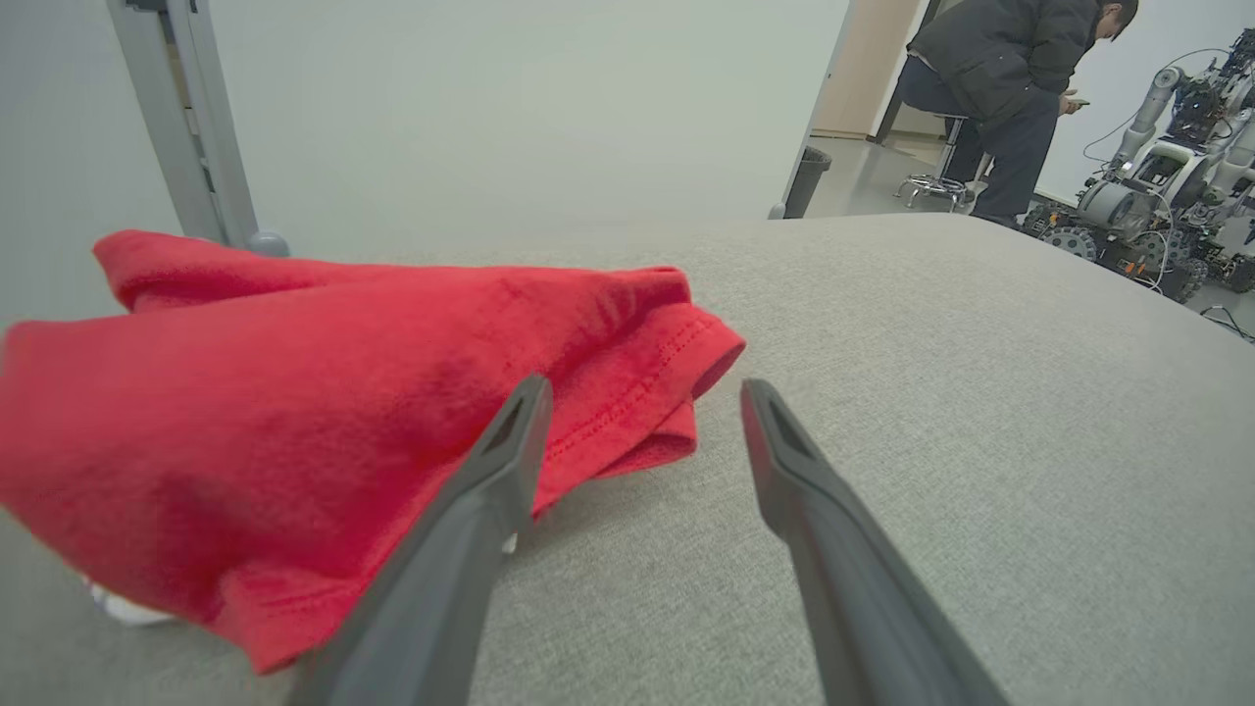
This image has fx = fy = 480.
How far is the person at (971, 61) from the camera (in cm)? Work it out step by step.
Real size ≈ 64.8 cm
Opposite edges: (918, 32), (1064, 114)
Size in pixels = sqrt((1064 - 918)^2 + (114 - 32)^2) = 167 px
Distance = focal length * real size / size in pixels = 480 * 64.8 / 167 = 186.3 cm
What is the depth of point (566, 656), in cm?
15.2
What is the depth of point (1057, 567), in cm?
21.1
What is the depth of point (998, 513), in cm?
23.2
